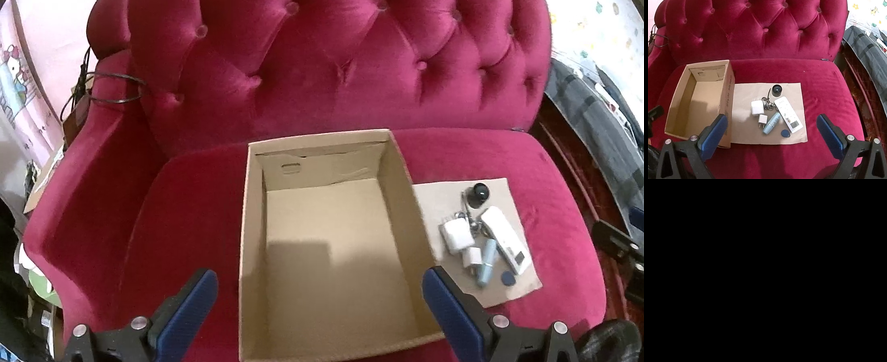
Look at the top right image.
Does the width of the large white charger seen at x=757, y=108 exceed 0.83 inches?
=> yes
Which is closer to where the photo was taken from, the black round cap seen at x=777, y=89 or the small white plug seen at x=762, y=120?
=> small white plug
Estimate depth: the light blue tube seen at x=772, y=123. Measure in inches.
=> 13.4
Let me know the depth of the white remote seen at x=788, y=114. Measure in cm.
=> 36.8
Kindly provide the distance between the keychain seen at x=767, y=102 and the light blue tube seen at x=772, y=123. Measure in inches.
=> 3.5
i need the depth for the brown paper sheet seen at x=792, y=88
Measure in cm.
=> 44.3
